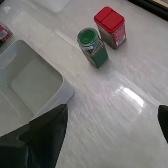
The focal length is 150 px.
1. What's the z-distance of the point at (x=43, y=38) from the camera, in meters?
The camera is 0.497 meters from the point at (x=43, y=38).
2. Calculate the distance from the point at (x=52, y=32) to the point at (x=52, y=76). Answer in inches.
Estimated: 6.0 inches.
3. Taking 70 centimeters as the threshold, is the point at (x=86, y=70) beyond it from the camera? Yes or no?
No
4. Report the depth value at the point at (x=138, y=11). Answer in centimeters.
It's roughly 41.7 centimeters from the lens.
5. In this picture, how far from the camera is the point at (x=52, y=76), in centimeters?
The camera is 43.7 centimeters from the point at (x=52, y=76).
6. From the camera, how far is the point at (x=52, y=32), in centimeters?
About 49.4 centimeters from the camera.
